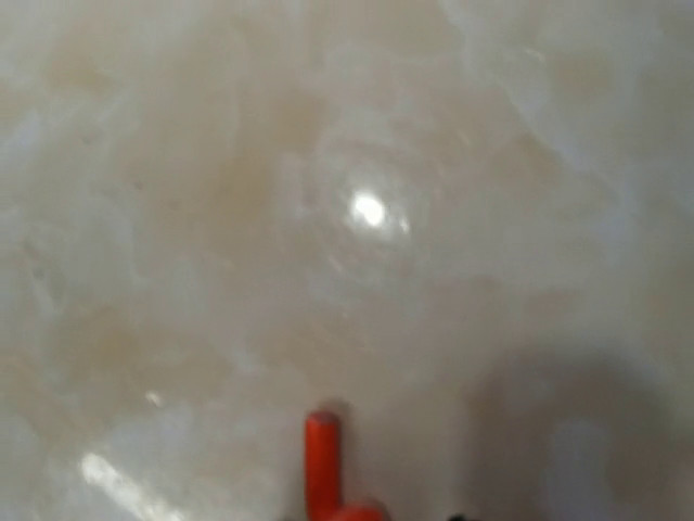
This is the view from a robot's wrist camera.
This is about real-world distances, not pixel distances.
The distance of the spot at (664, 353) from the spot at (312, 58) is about 0.09 metres.
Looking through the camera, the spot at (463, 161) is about 0.11 metres away.
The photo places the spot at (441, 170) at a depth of 0.11 metres.
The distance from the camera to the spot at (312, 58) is 0.12 metres.
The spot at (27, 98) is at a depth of 0.13 metres.
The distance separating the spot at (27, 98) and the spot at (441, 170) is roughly 0.11 metres.
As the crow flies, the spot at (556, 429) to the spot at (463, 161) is 0.05 metres.
